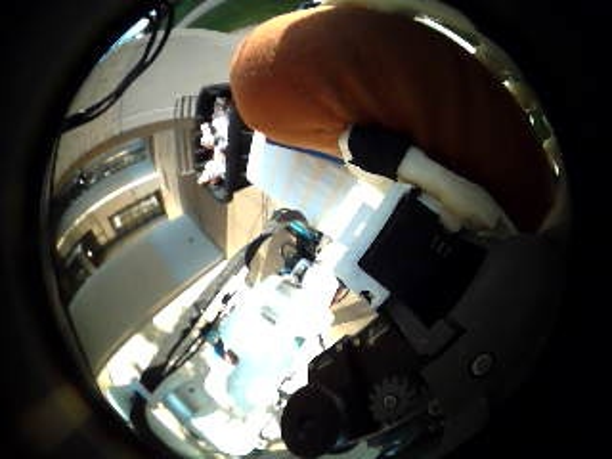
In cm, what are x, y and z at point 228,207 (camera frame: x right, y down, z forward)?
(-121.6, -29.7, 214.4)

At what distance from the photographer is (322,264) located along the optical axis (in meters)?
0.392

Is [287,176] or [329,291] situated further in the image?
[287,176]

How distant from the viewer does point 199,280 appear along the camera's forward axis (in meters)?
2.626

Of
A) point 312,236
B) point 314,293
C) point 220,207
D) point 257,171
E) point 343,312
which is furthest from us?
point 220,207

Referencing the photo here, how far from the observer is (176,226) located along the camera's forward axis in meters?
3.162

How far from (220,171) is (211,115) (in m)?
0.333

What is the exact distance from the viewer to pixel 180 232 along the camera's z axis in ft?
10.223

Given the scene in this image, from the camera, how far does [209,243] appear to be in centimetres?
324.6

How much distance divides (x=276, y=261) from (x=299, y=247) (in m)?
1.577

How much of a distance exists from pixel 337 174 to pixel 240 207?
1.931 metres

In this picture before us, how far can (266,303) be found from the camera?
291 millimetres

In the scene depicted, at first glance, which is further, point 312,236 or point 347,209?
point 312,236

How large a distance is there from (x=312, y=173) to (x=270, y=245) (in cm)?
176.8

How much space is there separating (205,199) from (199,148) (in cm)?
227.1

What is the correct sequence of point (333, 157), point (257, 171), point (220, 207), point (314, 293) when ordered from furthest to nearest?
point (220, 207)
point (257, 171)
point (314, 293)
point (333, 157)

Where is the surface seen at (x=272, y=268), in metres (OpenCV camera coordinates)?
(-0.527, 0.698, 2.291)

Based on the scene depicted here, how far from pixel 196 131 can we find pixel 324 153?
80.0 cm

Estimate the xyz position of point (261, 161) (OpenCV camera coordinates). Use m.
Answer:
(-0.141, -0.207, 0.432)

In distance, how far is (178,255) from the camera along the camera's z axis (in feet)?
8.961

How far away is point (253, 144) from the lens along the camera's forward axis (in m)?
0.414

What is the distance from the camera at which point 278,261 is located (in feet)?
6.876

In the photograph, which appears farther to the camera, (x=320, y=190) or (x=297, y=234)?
(x=297, y=234)
